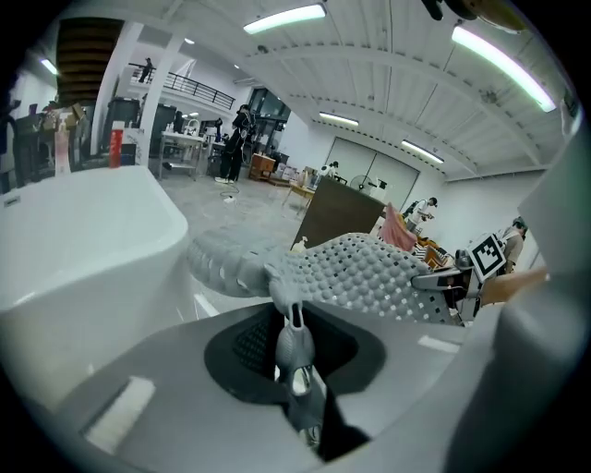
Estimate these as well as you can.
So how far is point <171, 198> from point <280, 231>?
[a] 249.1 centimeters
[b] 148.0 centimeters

b

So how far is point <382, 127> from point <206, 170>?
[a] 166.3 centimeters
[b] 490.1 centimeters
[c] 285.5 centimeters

b

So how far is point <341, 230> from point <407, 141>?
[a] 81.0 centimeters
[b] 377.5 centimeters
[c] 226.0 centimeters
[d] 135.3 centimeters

b

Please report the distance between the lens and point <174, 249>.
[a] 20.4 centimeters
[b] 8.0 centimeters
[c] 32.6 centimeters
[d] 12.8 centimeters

a

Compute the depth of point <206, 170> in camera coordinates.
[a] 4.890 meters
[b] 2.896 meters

b

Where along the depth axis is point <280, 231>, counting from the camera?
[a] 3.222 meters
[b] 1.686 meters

b

